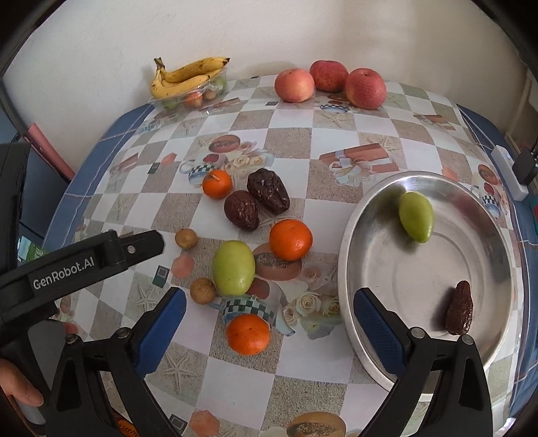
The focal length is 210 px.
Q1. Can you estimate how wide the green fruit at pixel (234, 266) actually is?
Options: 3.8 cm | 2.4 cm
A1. 3.8 cm

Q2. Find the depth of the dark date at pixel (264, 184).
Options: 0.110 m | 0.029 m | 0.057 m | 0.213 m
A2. 0.213 m

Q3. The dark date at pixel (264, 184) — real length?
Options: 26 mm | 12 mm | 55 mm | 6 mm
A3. 55 mm

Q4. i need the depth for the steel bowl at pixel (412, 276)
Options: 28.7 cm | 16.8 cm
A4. 16.8 cm

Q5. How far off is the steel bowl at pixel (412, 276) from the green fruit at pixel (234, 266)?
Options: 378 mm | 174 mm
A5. 174 mm

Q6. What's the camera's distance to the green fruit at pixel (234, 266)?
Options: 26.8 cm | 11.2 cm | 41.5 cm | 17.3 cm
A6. 17.3 cm

